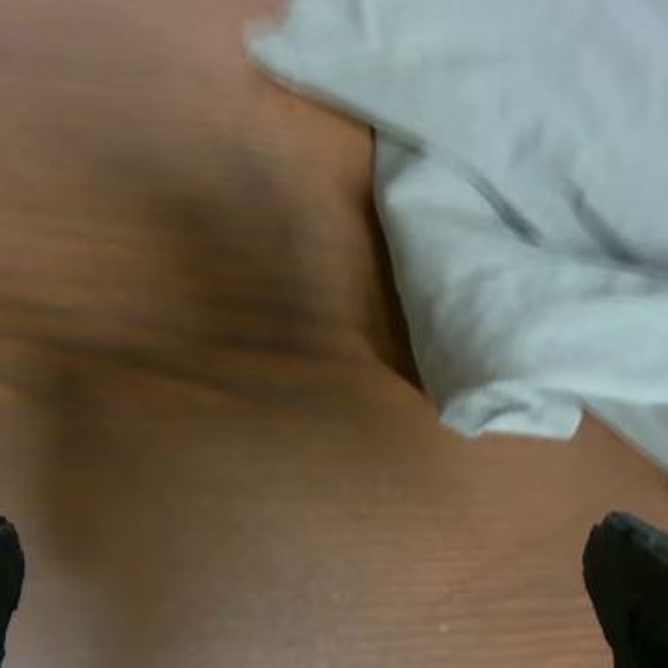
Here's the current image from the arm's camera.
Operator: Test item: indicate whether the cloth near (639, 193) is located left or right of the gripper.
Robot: Right
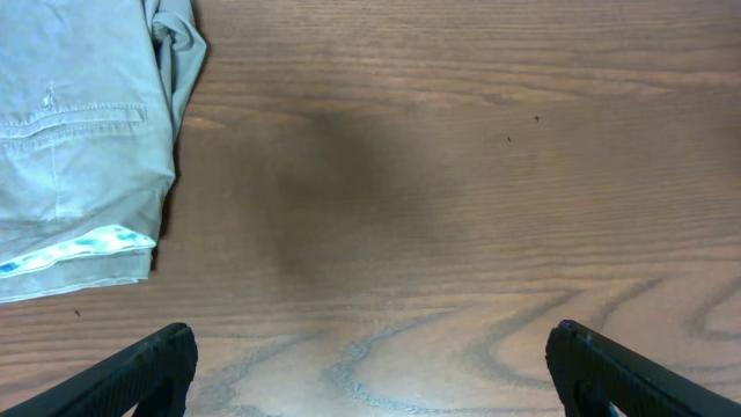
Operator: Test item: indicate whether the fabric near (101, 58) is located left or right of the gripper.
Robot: Left
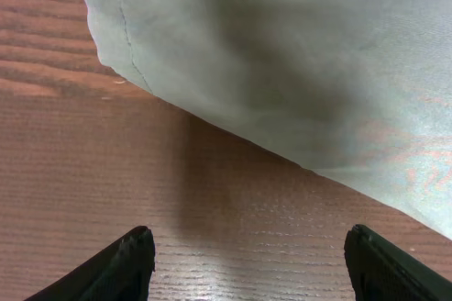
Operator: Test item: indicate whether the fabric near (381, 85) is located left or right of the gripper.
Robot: Right
